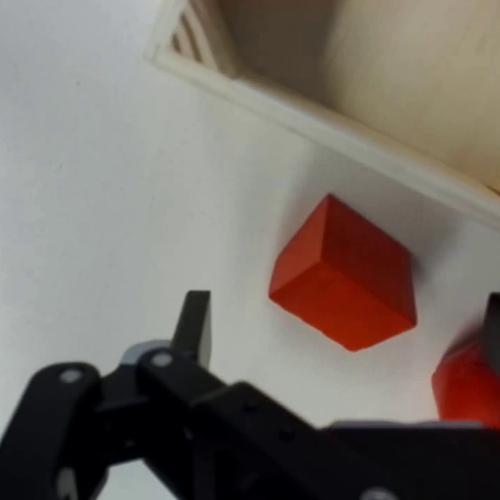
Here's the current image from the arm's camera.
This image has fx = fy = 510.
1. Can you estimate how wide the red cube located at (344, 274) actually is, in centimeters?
5.1 centimeters
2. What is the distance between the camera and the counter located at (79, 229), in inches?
7.6 inches
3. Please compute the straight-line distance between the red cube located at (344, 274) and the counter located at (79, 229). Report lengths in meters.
0.101 meters
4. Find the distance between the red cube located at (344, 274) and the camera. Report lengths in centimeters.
15.5 centimeters
